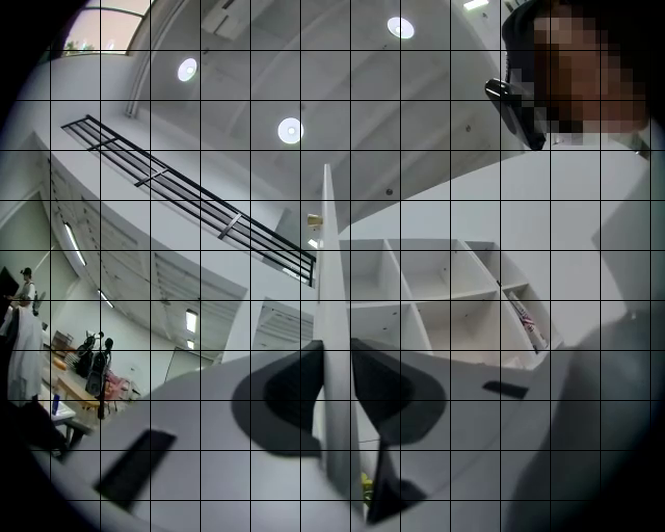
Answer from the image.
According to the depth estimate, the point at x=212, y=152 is 2.46 meters from the camera.
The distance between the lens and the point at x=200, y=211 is 1.79 meters.
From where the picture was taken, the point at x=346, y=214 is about 4.70 meters away.
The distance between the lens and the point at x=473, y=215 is 0.92 meters.
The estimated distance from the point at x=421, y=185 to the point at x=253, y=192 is 4.56 meters.
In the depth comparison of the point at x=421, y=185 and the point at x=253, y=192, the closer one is the point at x=253, y=192.
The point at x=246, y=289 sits 1.61 meters from the camera.
